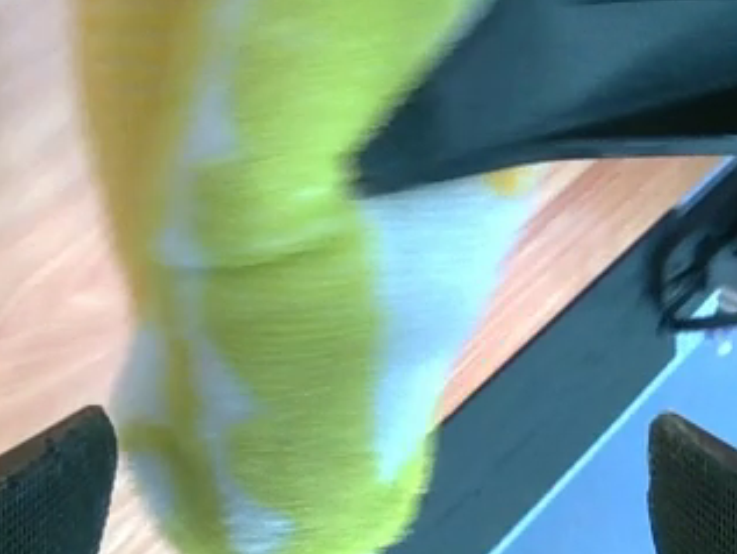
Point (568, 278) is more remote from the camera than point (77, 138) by 20.1 cm.
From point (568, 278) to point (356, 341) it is 31.8 cm.
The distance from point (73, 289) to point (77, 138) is 4.2 cm.
